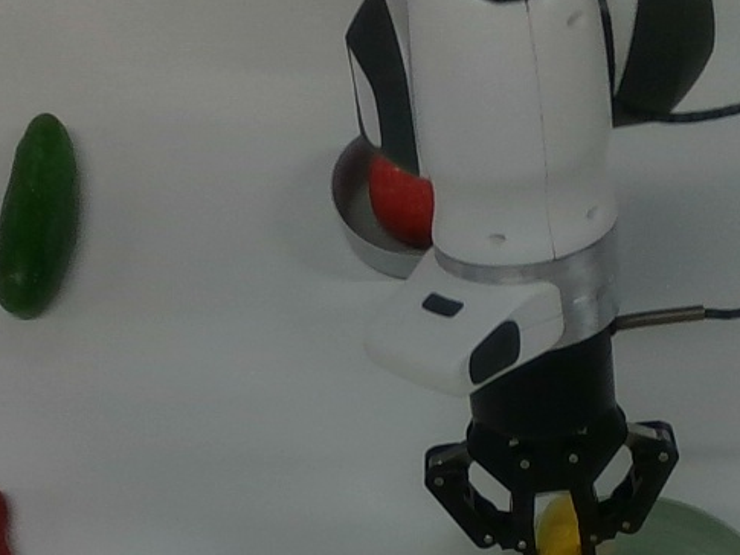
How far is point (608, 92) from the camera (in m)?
0.592
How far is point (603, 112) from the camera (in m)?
0.590
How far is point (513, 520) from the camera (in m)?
0.737
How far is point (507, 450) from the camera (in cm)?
71.1
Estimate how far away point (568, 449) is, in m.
0.706
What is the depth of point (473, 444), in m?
0.711
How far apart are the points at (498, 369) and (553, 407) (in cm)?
5.5
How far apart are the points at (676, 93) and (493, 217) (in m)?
0.144
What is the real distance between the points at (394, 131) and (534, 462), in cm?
18.5
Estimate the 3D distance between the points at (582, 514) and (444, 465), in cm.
7.8
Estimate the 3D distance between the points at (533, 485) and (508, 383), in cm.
7.6
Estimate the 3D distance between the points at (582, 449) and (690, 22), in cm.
21.6
